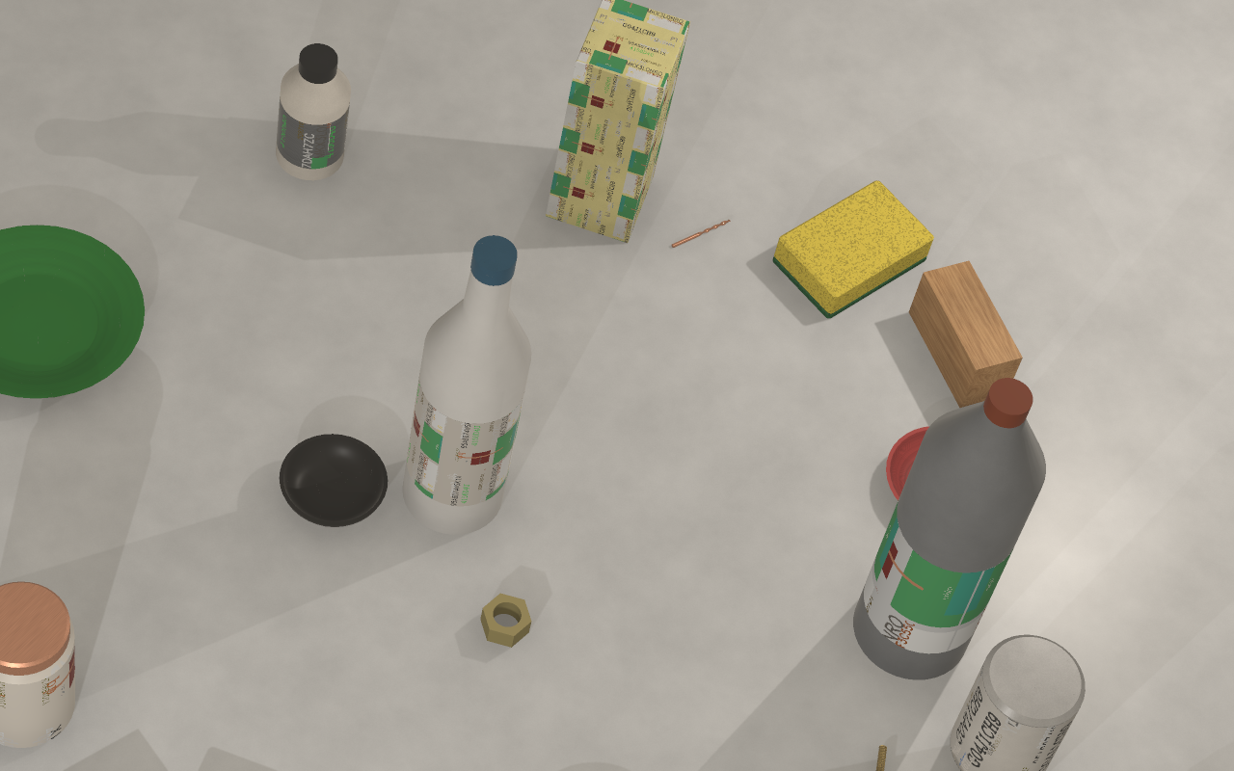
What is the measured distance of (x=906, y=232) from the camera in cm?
250.2

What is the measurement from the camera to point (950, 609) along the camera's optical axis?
2221 millimetres

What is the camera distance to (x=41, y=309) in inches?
93.64

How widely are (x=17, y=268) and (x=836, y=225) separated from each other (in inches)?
25.41

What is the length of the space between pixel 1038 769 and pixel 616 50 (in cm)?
62.1

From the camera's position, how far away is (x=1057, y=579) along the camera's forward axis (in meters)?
2.37

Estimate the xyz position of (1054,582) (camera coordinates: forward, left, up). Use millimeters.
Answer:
(2371, -333, -150)

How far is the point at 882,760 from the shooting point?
2255 millimetres

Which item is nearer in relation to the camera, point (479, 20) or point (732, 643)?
point (732, 643)

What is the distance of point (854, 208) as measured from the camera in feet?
8.23

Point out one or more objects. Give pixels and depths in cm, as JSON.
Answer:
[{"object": "can", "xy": [1018, 706], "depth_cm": 217.6}, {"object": "nut", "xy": [509, 608], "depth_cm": 228.2}]

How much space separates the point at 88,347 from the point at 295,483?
0.20 metres

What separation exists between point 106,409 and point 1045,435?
2.390ft

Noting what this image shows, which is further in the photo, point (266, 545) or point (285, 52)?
point (285, 52)

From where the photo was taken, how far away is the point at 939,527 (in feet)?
7.04

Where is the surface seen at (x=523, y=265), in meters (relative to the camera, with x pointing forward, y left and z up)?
(2.471, 0.075, 0.095)

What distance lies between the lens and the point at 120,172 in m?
2.47
